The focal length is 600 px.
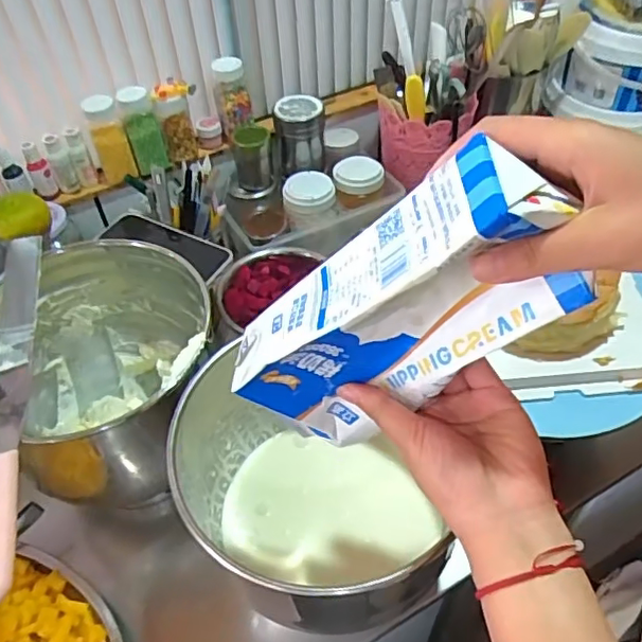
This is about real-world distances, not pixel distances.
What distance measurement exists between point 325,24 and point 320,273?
2.058 feet

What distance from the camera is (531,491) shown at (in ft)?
1.091

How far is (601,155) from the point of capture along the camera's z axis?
10.77 inches

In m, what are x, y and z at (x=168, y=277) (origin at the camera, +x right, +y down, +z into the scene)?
(-0.156, -0.045, 0.621)

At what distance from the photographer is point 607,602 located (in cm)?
39.4

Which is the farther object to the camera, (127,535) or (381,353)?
(127,535)

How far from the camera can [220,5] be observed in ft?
2.484

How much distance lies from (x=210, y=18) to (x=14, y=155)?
29.5 centimetres

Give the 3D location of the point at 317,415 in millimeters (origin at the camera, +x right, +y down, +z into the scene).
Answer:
(-2, 62, 393)

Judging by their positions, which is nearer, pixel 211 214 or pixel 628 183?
pixel 628 183

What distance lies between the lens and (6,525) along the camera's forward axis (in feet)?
1.350

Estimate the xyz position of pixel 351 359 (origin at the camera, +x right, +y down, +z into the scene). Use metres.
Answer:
(0.018, 0.023, 0.365)

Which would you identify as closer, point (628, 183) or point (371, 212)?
point (628, 183)

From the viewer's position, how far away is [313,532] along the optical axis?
54.5 centimetres

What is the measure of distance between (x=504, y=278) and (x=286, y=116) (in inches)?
23.06

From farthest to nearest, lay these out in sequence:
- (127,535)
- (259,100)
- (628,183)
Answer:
(259,100), (127,535), (628,183)

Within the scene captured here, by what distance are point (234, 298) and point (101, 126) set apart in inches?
10.55

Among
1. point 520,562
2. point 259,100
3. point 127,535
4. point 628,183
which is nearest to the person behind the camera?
point 628,183

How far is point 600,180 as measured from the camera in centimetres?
27.4

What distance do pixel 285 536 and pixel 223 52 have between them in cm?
61.2

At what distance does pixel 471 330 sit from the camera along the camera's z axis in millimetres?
332

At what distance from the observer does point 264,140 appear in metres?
0.792
